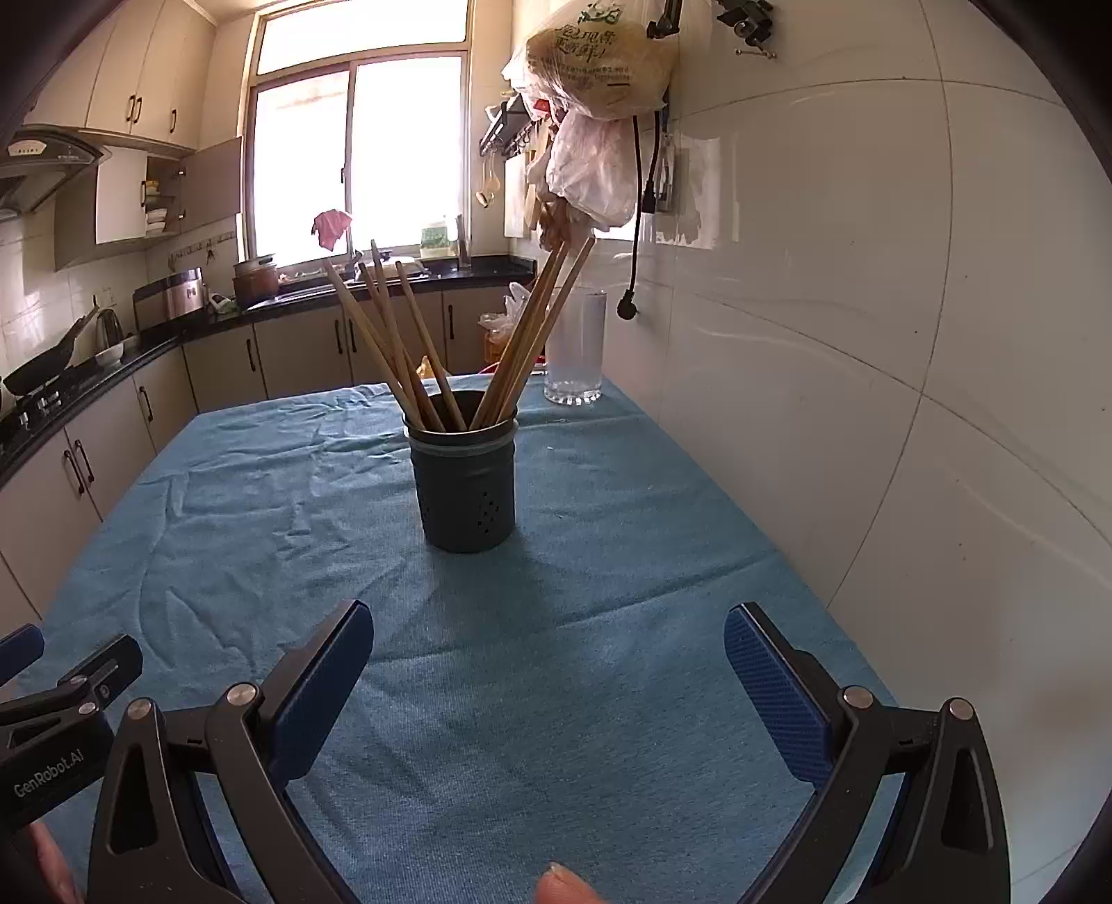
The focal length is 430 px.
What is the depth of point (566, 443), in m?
0.47
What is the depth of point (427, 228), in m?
1.70
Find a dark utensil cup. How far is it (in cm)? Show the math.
Location: (465, 472)
Opposite edges: (416, 489), (514, 479)
Size in pixels = √((514 - 416)² + (489 - 479)²) = 99 px
Actual size ≈ 7.0 cm
Distance = focal length · actual size / size in pixels = 430 · 7.0 / 99 = 30.4 cm
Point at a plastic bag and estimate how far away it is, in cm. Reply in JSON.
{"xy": [592, 167], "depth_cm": 62.9}
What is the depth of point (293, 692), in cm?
6.7
